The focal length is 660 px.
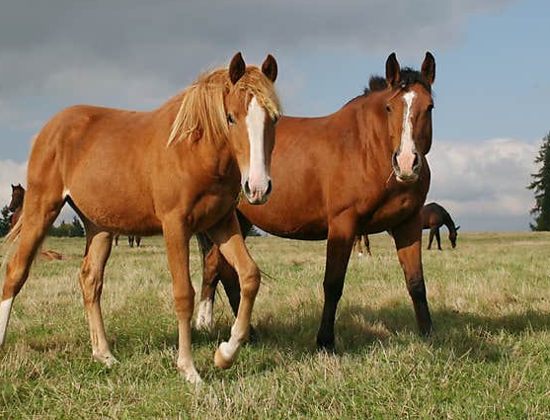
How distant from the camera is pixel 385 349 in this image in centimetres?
609

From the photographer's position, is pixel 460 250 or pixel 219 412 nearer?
pixel 219 412

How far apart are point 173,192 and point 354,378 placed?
2.14m

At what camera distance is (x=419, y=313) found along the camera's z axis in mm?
7022

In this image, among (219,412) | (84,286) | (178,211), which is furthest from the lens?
(84,286)

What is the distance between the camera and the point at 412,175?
5814mm

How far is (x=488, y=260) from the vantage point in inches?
670

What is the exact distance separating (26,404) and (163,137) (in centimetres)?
246

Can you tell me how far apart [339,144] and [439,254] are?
14787 mm

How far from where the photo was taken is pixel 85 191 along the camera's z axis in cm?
646

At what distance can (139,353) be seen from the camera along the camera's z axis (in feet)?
20.6

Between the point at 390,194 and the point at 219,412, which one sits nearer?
the point at 219,412

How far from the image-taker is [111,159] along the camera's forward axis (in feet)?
20.7

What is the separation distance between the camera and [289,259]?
18.7m

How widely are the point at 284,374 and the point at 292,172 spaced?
8.32 ft

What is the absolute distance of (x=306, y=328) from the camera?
7685mm

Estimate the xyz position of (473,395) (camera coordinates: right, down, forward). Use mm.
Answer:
(1425, 1333, 4737)

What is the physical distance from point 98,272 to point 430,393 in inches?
147

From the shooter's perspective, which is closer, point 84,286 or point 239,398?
point 239,398

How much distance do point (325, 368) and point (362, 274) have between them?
8.21 meters

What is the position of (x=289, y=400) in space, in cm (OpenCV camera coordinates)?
(10, 130, 451)

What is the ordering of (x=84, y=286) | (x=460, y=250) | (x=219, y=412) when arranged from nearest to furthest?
(x=219, y=412)
(x=84, y=286)
(x=460, y=250)

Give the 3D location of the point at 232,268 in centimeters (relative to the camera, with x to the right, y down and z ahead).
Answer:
(-50, 69, 783)
